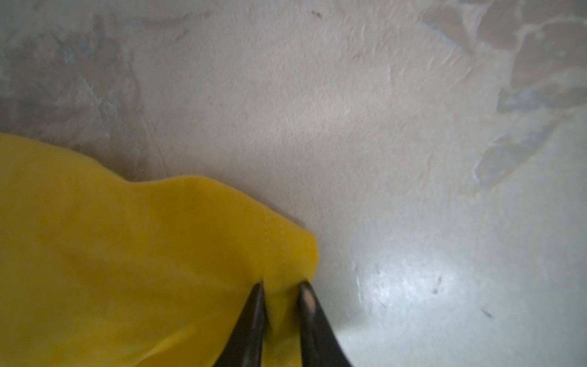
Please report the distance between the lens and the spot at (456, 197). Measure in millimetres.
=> Depth: 87 millimetres.
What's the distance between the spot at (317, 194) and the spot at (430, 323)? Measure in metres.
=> approx 0.074 metres
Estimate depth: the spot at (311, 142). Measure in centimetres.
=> Roughly 9.3 centimetres.
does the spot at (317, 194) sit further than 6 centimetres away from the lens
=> yes
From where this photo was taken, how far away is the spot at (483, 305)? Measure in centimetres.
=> The spot at (483, 305) sits about 9.0 centimetres away.
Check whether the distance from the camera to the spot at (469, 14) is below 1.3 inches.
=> no
